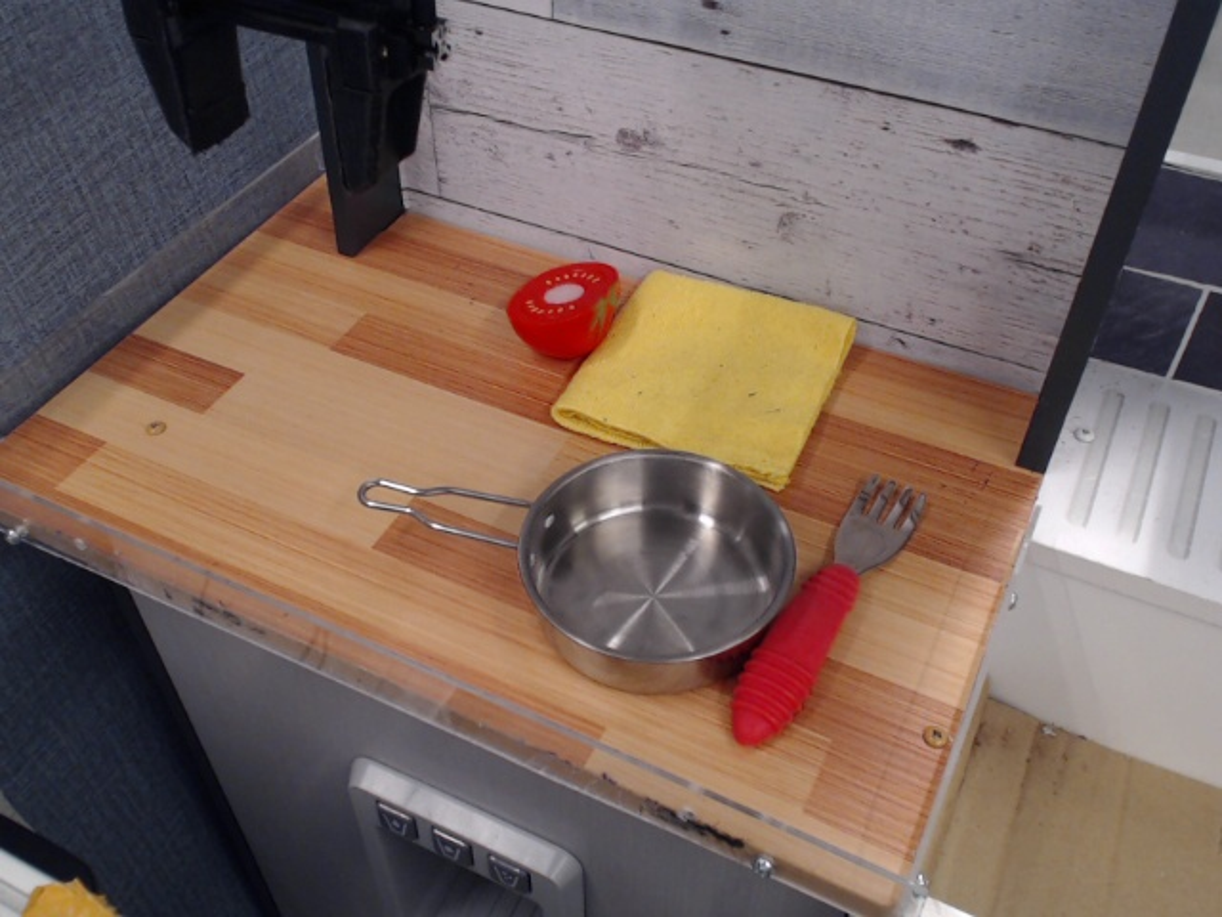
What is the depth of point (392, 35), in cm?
29.2
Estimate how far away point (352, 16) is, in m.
0.285
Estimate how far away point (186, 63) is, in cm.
32.0
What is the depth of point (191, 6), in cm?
31.1
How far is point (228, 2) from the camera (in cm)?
30.6
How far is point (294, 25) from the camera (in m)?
0.302
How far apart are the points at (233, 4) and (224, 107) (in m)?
0.041
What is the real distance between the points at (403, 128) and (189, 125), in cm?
6.1
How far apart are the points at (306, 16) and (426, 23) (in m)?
0.034
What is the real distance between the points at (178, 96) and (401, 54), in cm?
7.2
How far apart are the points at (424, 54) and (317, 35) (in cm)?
3.2
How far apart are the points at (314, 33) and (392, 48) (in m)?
0.023
